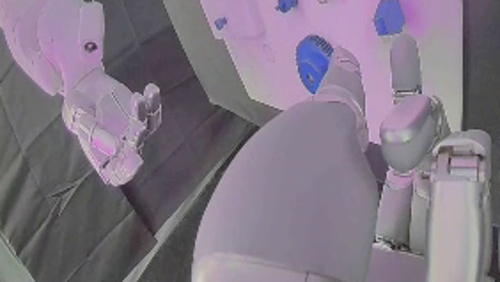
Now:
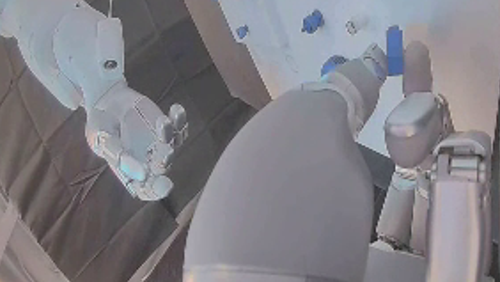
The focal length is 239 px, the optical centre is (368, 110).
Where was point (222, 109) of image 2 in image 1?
[203, 121]
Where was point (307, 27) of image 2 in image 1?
[281, 6]
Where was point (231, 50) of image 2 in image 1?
[210, 50]
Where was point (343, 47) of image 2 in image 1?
[315, 21]
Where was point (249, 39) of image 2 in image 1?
[226, 32]
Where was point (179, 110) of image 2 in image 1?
[154, 90]
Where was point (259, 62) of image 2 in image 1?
[237, 57]
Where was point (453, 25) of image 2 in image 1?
out of view
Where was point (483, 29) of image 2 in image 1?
out of view
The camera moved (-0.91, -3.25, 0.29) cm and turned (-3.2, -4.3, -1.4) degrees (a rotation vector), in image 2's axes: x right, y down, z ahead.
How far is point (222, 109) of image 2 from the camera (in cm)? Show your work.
Same point in image 1: (203, 121)
Lens distortion: too large to triangulate
Depth ≈ 115.1 cm
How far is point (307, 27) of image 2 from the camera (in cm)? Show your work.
Same point in image 1: (281, 6)
Lens distortion: too large to triangulate
Depth ≈ 20.4 cm
